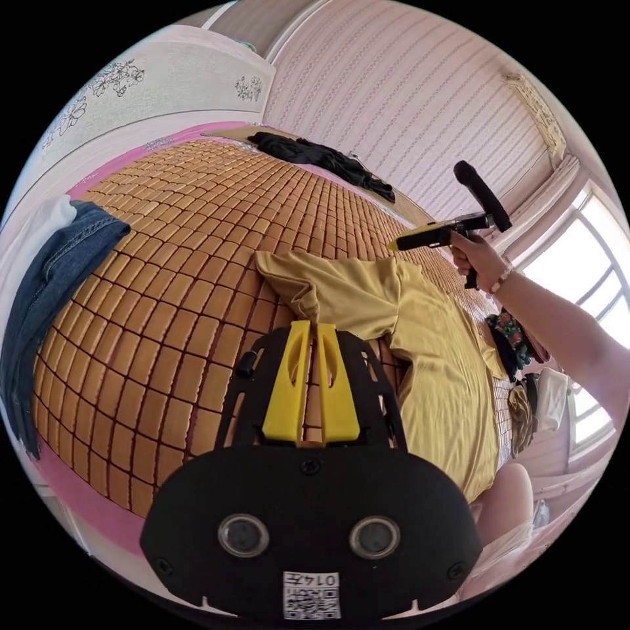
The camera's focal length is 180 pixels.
what depth is the spot at pixel (431, 452) at
0.221 meters

The spot at pixel (463, 438) closer than 0.2 meters to the lens? Return a boolean.
false

Given the spot at pixel (428, 324) and the spot at pixel (458, 426), return the one farther from the camera.
the spot at pixel (428, 324)

Please tell me the depth of the spot at pixel (338, 269) as seen from the camera.
0.303 meters

